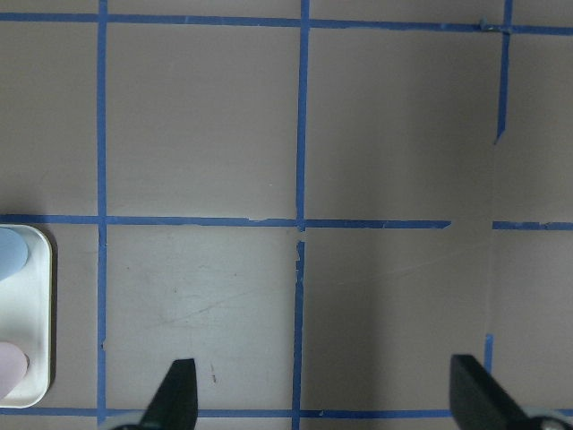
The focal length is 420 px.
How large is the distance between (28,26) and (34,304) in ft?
1.085

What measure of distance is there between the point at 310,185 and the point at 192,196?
0.468 ft

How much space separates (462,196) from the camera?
51.0 cm

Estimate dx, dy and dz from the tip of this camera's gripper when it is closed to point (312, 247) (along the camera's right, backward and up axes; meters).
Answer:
(0.016, -0.349, 0.019)

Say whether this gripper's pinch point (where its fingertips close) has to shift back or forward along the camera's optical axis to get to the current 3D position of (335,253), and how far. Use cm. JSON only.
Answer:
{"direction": "forward", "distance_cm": 35.0}

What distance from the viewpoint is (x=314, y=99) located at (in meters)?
0.500

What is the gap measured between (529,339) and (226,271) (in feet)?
1.280

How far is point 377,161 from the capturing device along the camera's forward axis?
50.6cm

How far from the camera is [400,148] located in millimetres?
506

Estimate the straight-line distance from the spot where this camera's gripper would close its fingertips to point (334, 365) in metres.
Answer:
0.381

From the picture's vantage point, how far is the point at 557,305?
520 millimetres

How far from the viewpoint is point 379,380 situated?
0.520 meters

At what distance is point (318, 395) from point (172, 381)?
0.433 m

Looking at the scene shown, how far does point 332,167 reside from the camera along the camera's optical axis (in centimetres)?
50.5

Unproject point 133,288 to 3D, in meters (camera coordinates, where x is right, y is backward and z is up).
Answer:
(-0.189, -0.507, -0.087)

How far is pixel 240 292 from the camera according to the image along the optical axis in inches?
20.07

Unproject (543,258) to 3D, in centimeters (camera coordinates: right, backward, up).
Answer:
(31.8, -51.7, -5.2)

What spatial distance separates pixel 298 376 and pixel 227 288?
0.462 feet

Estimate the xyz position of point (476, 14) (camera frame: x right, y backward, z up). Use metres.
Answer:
(0.227, -0.500, 0.244)

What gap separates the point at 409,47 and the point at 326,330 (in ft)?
1.174

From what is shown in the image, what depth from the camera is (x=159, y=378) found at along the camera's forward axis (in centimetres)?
51.3

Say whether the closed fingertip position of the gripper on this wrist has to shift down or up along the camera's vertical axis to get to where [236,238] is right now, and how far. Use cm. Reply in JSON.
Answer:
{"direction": "up", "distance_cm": 3.1}
